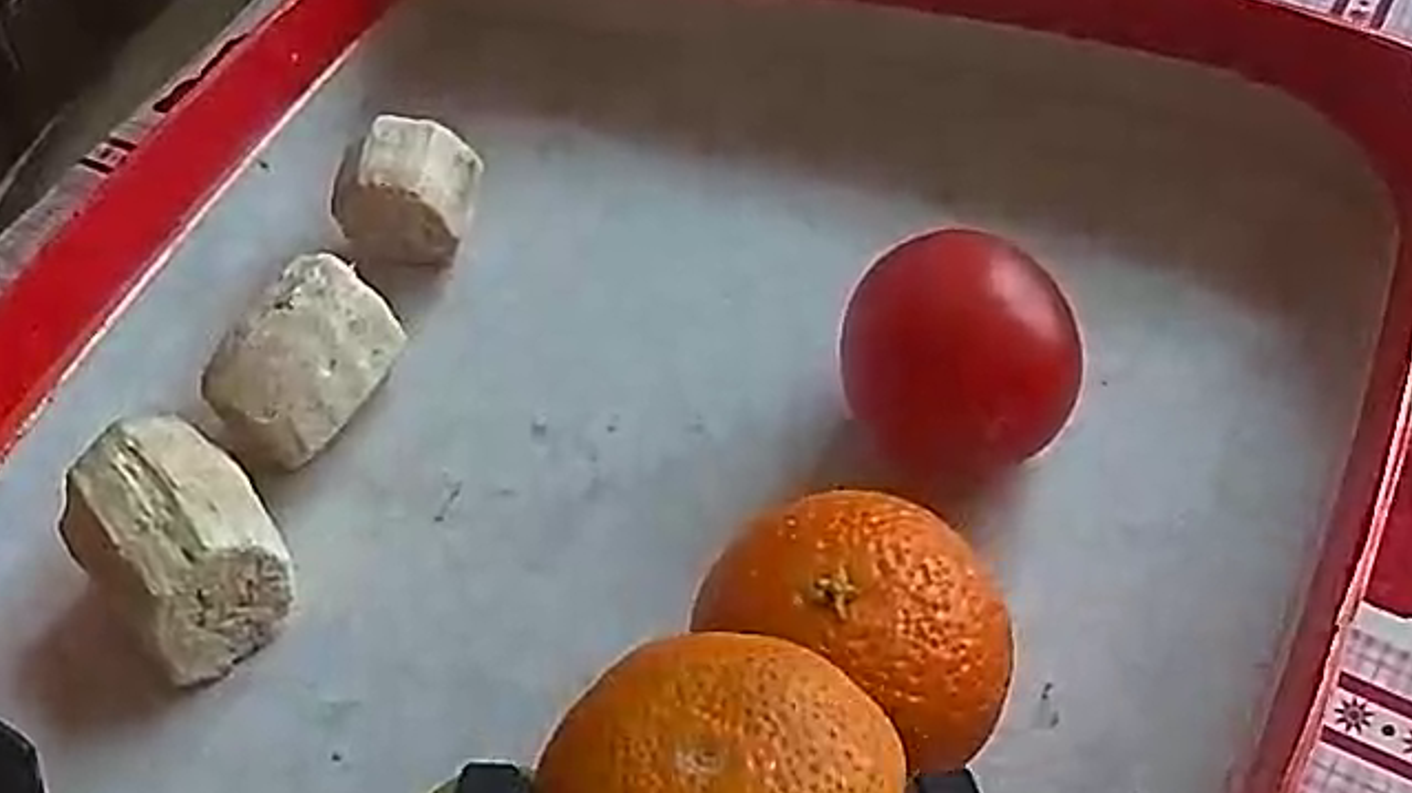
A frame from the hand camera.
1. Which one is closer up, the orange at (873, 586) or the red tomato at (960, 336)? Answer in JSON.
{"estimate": "orange"}
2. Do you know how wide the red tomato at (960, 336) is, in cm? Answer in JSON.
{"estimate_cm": 3.0}
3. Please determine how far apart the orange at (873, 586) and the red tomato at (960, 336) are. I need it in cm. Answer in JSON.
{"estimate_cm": 4.0}
